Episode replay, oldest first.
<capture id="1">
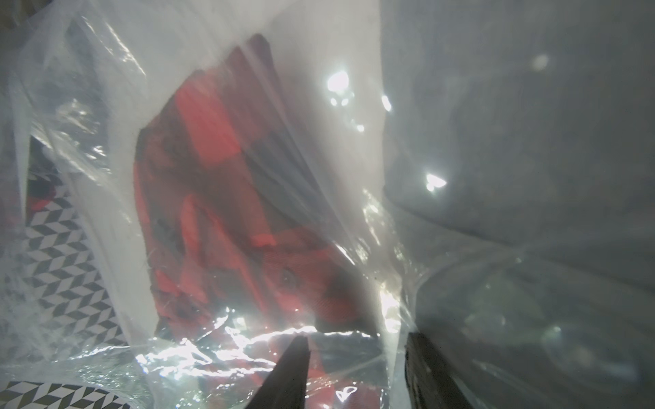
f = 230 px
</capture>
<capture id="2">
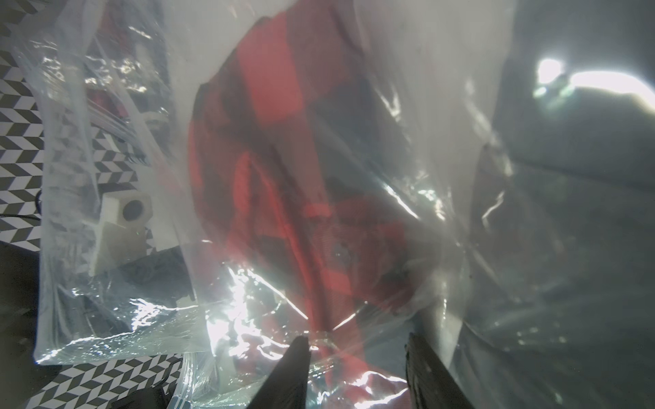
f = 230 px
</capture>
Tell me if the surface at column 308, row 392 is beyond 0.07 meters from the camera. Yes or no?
yes
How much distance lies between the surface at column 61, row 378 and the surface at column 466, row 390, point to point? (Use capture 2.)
approximately 0.626 meters
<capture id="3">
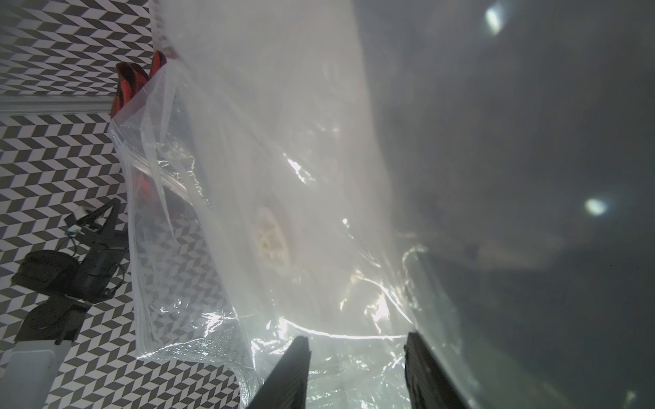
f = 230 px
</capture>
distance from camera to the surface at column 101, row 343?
approximately 0.577 meters
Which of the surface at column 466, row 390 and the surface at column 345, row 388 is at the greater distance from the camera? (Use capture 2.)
the surface at column 345, row 388
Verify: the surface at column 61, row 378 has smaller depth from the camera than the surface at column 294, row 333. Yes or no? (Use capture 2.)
no
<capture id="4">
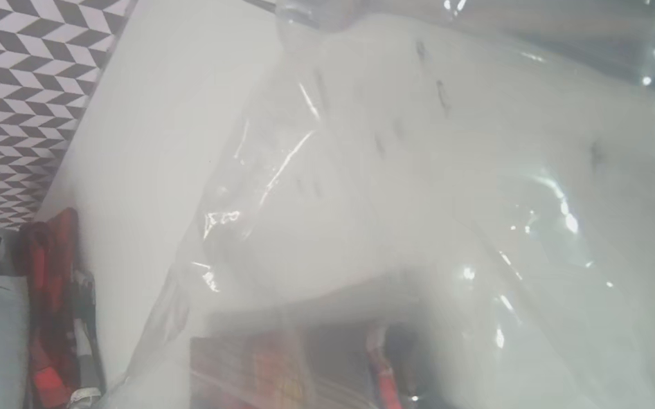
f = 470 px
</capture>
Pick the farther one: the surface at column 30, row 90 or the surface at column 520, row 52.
the surface at column 30, row 90
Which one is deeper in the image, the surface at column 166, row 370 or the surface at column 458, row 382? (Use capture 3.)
the surface at column 166, row 370
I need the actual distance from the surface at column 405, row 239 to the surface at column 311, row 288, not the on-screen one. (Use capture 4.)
approximately 0.055 meters
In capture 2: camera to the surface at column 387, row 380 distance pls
approximately 0.117 meters
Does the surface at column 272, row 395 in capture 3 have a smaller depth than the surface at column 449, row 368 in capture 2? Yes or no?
yes
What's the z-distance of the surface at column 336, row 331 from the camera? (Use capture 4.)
approximately 0.209 meters
